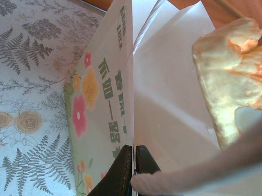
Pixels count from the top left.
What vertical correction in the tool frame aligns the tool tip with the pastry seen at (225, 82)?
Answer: 3.4 centimeters up
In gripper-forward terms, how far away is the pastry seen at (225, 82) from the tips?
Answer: about 3.1 centimeters
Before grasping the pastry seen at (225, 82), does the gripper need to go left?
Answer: no
